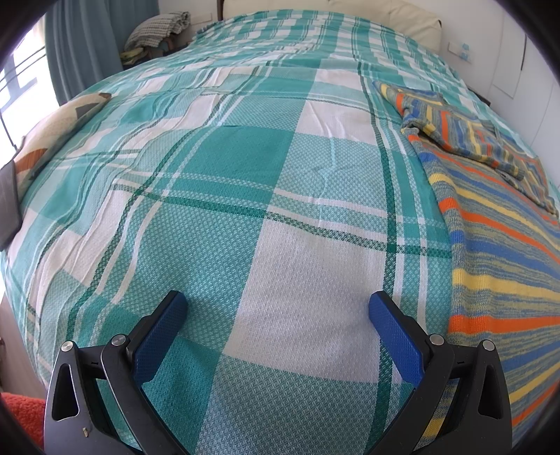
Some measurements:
[request] How far does the camera sit from point (151, 243)?
[reply] Maybe 4 inches.
[request] how far away is point (302, 315) from the camera in this shot
[reply] It's about 3 inches away.
[request] What distance separates point (151, 243) from point (302, 315)?
[reply] The distance is about 4 inches.
[request] Find the distance between point (125, 324) and point (217, 244).
[reply] I'd say 3 inches.
[request] Where along the depth axis is point (289, 277), counting from the camera?
[reply] The depth is 4 inches.
[request] Which of the two, point (317, 140) or point (235, 289), is further from the camera?
[reply] My answer is point (317, 140).
[request] How far away does point (217, 244) sit from the point where this was shot?
[reply] Looks like 4 inches.
